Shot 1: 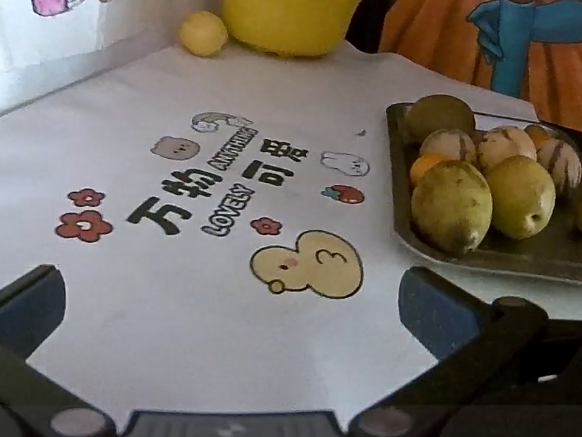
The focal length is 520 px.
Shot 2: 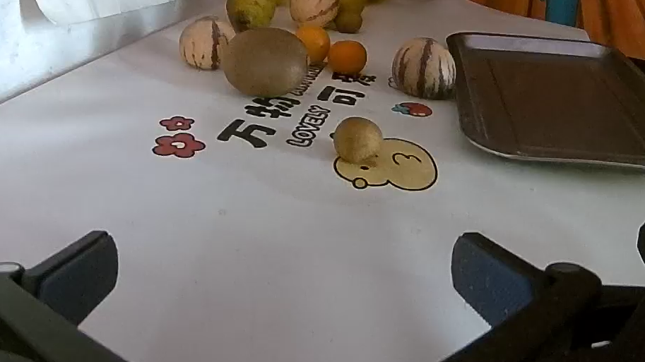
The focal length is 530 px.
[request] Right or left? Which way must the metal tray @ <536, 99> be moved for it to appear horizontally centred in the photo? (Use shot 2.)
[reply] left
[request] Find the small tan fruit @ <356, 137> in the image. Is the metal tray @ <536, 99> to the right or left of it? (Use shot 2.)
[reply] right
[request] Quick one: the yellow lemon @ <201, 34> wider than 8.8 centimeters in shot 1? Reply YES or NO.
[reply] NO.
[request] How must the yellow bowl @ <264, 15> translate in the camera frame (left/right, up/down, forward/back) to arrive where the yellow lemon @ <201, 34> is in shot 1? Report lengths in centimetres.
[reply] left by 7.5; down by 2.9; back by 2.4
